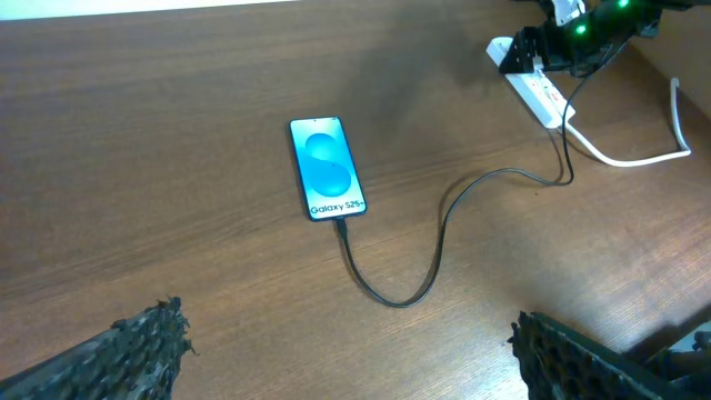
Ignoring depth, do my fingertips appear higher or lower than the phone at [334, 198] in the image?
In the image, the fingertips appear lower than the phone at [334, 198].
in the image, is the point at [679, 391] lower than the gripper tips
Yes.
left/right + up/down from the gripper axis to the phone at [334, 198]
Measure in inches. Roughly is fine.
It's 1in left and 5in down.
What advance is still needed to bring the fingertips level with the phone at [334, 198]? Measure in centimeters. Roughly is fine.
35cm.
